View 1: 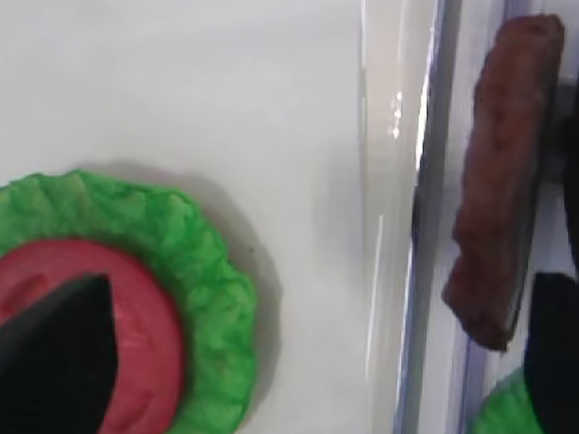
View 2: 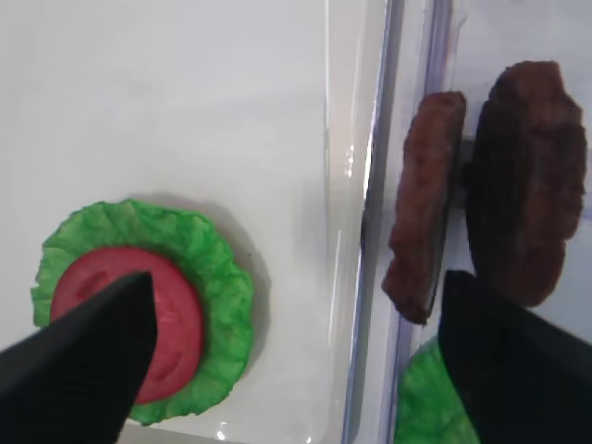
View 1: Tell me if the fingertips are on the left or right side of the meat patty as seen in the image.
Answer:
Left.
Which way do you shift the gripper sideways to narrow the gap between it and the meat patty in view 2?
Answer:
Right.
